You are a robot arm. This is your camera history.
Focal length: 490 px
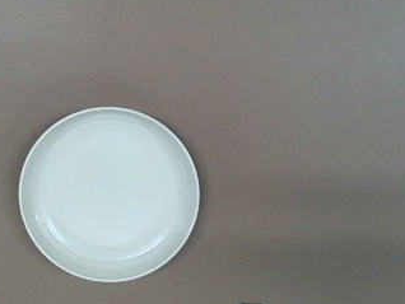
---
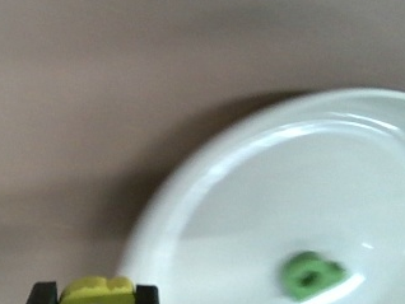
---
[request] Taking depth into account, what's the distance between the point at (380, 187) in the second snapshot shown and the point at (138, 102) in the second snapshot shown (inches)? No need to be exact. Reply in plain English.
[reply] The segment joining the point at (380, 187) in the second snapshot shown and the point at (138, 102) in the second snapshot shown has a length of 5in.
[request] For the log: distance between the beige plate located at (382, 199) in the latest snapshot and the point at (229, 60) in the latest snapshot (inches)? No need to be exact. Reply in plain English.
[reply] The beige plate located at (382, 199) in the latest snapshot and the point at (229, 60) in the latest snapshot are 4in apart.
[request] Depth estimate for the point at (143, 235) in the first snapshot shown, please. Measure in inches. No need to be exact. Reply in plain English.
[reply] The point at (143, 235) in the first snapshot shown appears at a camera distance of 22in.
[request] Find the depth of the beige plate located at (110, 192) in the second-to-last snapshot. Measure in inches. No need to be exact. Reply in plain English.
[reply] Seen from the camera, the beige plate located at (110, 192) in the second-to-last snapshot lies at a depth of 22in.
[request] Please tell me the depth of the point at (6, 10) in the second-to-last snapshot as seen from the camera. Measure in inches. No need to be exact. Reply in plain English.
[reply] Relative to the camera, the point at (6, 10) in the second-to-last snapshot sits at a depth of 20in.
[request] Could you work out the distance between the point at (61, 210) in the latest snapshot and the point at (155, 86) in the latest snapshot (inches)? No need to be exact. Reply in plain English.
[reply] The segment joining the point at (61, 210) in the latest snapshot and the point at (155, 86) in the latest snapshot has a length of 3in.
